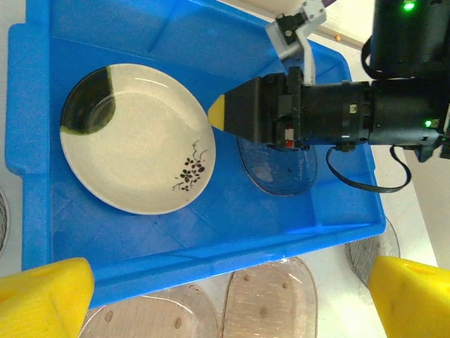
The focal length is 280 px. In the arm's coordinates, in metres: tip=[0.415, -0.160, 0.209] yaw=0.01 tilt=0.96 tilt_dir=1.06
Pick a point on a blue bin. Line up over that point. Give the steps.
Blue bin: pixel (42, 212)
Where the gripper would land: (135, 270)
Gap right in the image ≈ -0.057 m
Gap up in the image ≈ 0.029 m
Image right, in the arm's axes = (cos(yaw), sin(yaw)) = (cos(0.01), sin(0.01)) = (1.000, 0.010)
Image up, in the arm's axes = (-sin(yaw), cos(yaw)) = (-0.010, 1.000)
Move = gap right × image right + gap up × image up = -0.057 × (1.000, 0.010) + 0.029 × (-0.010, 1.000) = (-0.057, 0.028) m
Goal = tip + move = (0.415, -0.160) + (-0.057, 0.028) = (0.358, -0.132) m
Distance to move = √((-0.057)² + 0.028²) = 0.064 m
Lined up already (within 0.02 m)? 0.064 ≥ 0.02, so no
